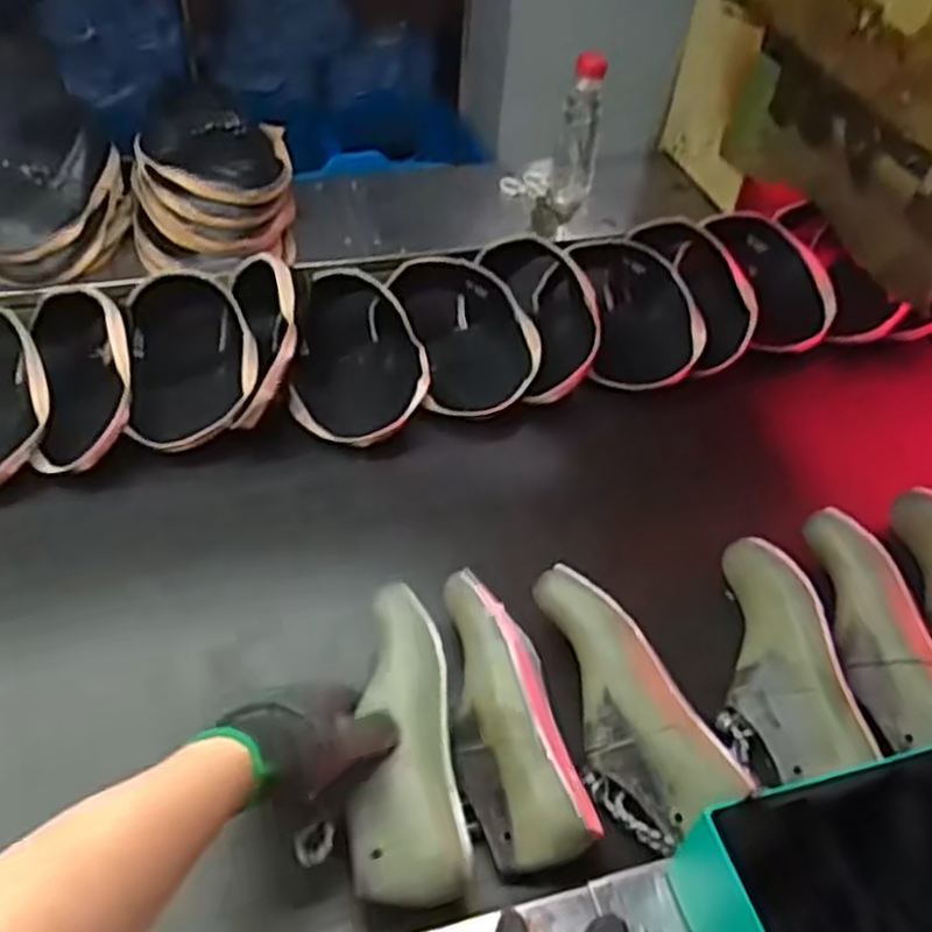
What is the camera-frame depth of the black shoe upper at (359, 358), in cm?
94.2
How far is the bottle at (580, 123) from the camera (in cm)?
116.9
